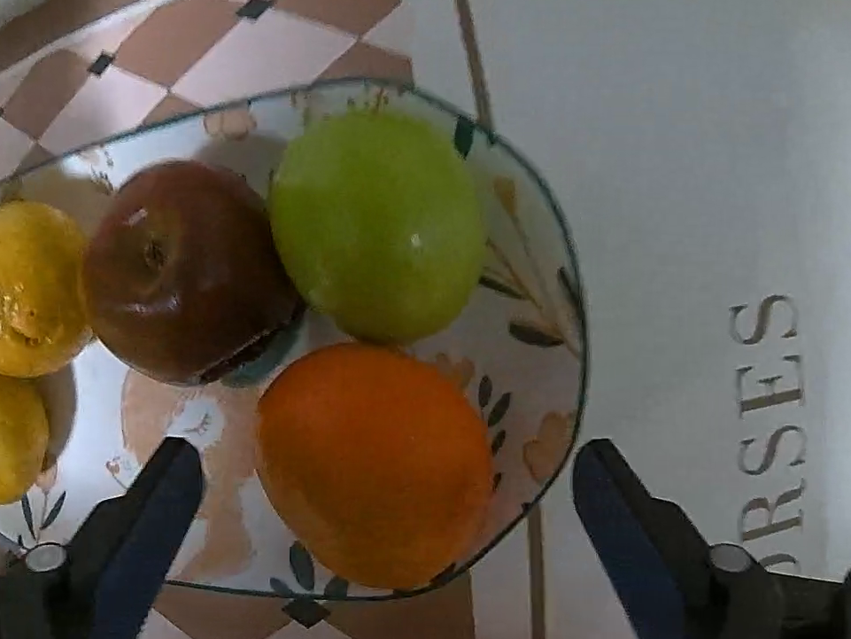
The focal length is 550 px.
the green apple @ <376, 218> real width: 50 millimetres
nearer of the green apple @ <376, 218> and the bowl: The green apple
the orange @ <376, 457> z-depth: 112 millimetres
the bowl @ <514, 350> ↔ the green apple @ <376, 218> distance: 62 millimetres
